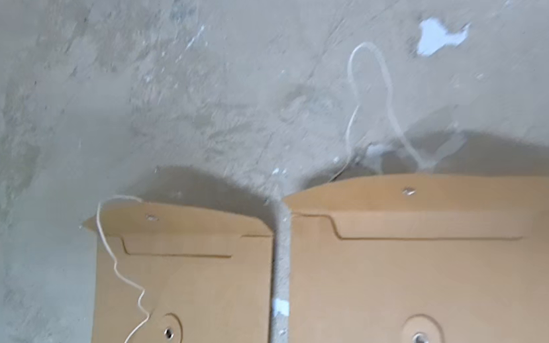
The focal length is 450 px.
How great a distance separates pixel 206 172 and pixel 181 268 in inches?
2.55

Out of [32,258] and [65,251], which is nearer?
[65,251]

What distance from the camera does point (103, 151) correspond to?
42.9cm

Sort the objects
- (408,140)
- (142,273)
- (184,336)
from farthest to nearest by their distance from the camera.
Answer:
1. (142,273)
2. (184,336)
3. (408,140)

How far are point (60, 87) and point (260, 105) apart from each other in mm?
244

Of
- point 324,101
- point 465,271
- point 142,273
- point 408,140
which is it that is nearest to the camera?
point 465,271

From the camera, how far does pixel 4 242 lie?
19.71 inches

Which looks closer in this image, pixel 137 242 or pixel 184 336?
pixel 184 336

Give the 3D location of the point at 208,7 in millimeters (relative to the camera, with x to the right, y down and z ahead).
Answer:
(-46, -119, 376)

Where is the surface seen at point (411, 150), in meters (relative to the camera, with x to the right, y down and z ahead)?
(0.078, -0.011, 0.243)

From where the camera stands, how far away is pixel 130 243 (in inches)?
15.00

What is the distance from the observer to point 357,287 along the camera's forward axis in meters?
0.251

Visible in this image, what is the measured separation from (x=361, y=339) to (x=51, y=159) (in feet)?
1.134

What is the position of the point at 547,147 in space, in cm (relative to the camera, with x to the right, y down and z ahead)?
(13.4, -1.1, 19.4)

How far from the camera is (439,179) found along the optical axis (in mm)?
197

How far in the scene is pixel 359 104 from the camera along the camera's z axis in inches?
10.69

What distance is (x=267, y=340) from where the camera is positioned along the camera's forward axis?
11.28 inches

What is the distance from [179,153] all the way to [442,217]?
0.714 feet

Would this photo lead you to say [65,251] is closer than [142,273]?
No

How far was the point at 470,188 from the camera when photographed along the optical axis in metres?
0.191

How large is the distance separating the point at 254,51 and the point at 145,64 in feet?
0.384

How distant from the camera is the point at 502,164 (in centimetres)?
20.8

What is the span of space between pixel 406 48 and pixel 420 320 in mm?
147
